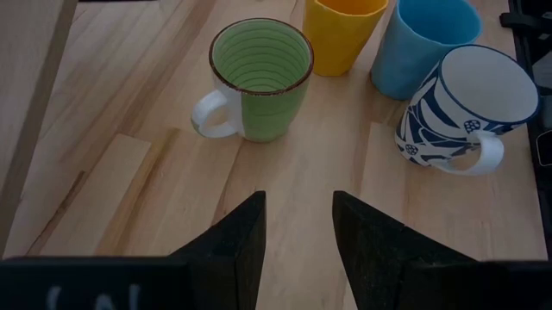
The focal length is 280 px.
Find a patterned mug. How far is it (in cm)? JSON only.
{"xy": [476, 97], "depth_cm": 26.1}
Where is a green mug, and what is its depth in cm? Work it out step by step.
Position in the image: (261, 57)
Endpoints: (240, 134), (271, 19)
Apparent size = √((271 - 240)² + (134 - 19)²) = 119 px
Physical size ≈ 11.0 cm
Distance from the camera = focal length × physical size / apparent size = 280 × 11.0 / 119 = 25.9 cm
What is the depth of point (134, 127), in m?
0.311
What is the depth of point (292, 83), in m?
0.273
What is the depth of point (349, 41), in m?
0.303
